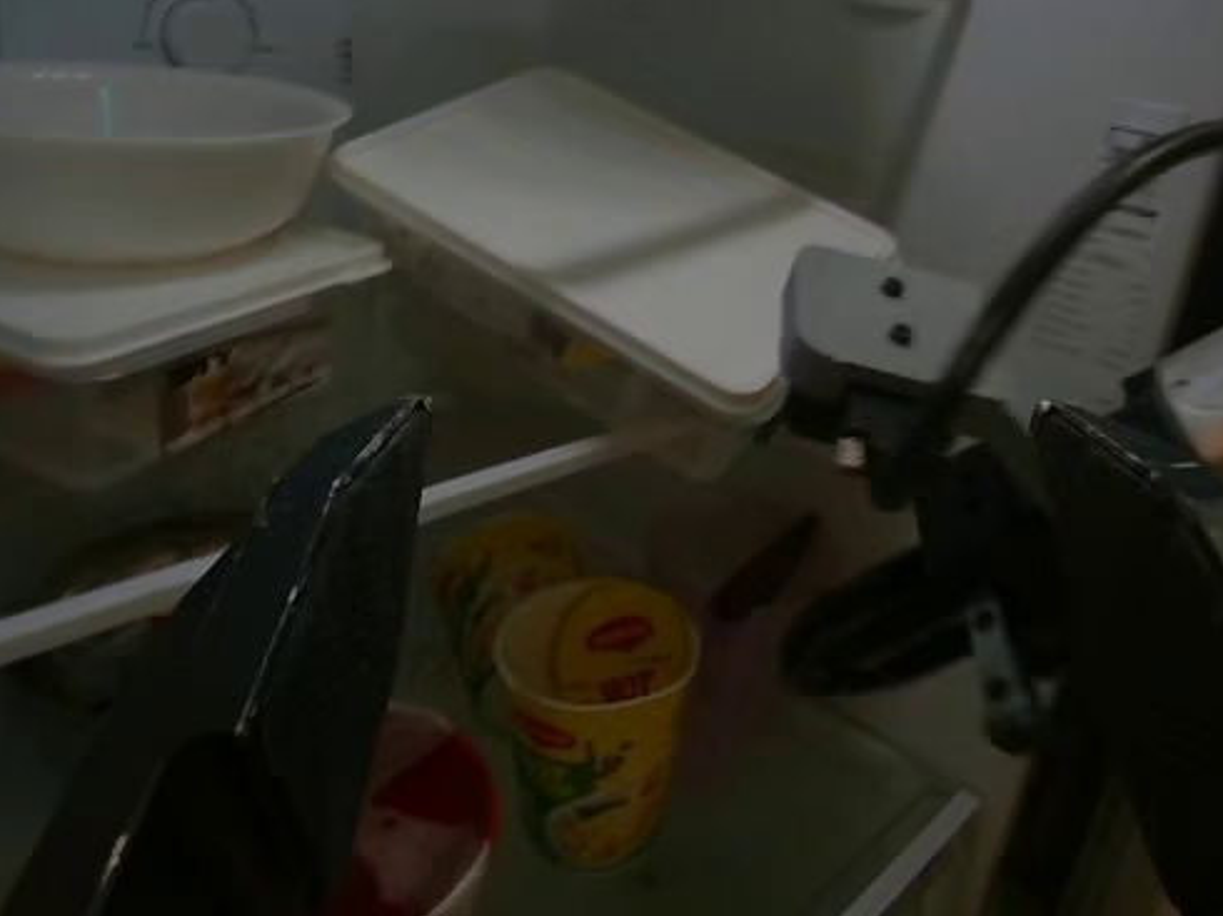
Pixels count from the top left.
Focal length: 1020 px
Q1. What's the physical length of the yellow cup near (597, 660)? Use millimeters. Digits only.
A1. 119

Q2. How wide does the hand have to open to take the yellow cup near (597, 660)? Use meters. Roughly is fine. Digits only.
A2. 0.07

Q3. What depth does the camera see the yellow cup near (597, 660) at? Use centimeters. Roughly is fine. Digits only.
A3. 46

